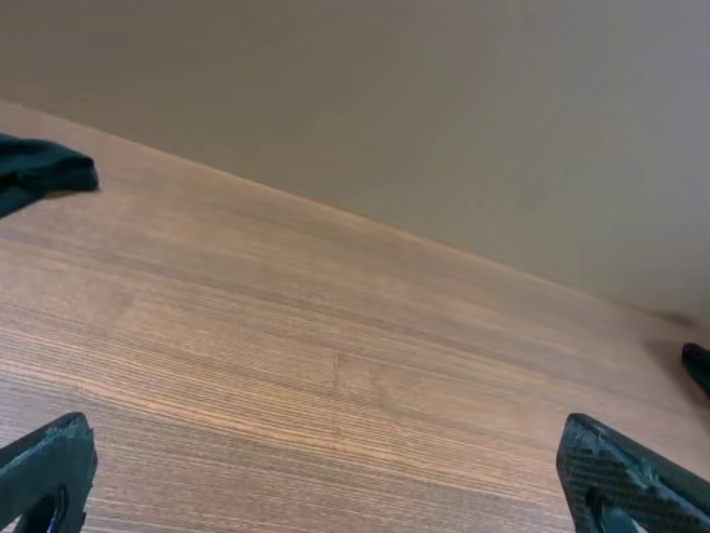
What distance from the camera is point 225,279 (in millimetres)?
409

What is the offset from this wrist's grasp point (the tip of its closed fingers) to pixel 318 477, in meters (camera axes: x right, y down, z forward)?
(-0.016, 0.092, 0.189)

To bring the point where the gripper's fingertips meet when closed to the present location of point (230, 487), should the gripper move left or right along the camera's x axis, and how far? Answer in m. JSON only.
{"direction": "left", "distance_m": 0.062}

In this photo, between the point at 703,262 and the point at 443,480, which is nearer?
the point at 443,480

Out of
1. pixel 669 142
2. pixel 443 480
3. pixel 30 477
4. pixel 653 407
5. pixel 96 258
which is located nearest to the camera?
pixel 30 477

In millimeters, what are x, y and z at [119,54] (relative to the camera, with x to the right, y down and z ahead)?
(-258, -232, 509)

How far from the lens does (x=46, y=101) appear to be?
20.95 inches

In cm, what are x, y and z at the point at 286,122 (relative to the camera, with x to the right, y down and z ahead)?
(-8.1, -16.9, 56.0)

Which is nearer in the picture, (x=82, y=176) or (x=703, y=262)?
(x=82, y=176)

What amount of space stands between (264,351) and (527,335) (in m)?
0.312

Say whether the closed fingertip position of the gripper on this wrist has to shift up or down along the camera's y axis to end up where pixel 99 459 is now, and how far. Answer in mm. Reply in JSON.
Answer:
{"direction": "down", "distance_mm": 66}

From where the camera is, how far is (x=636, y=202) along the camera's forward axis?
639 millimetres

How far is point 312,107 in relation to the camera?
21.72 inches

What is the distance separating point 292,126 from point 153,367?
352 mm

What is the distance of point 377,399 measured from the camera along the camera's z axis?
360 mm

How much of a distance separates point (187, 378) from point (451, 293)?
0.326 m

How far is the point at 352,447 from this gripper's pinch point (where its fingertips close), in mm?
232

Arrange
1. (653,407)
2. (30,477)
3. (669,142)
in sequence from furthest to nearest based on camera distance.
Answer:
(669,142) → (653,407) → (30,477)

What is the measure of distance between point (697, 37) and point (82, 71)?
2.198ft

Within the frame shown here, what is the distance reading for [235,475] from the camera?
0.263m

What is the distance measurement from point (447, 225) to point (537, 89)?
193 mm

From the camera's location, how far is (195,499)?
243 mm

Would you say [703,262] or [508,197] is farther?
[703,262]

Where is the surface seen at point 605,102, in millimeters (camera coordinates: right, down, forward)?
(288, -188, 564)

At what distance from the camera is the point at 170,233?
432 mm

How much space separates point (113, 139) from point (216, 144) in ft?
0.387

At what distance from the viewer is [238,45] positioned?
1.674 feet
